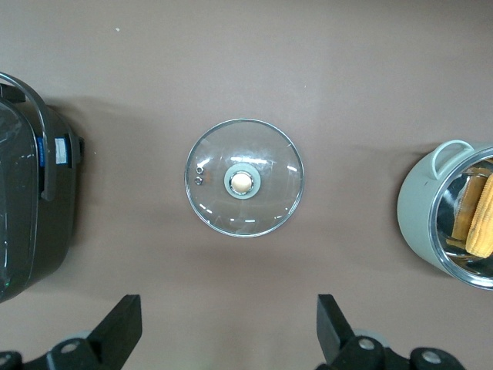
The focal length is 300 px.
<question>Work out how much the end effector should move sideways and vertically to point at the lid seen at (244,186). Answer in millimeters.</question>
<answer>2 to the right, 31 up</answer>
<question>how far ahead of the gripper tips is the lid seen at (244,186) along its axis
Answer in millimeters. Just the number.</question>
<answer>393</answer>
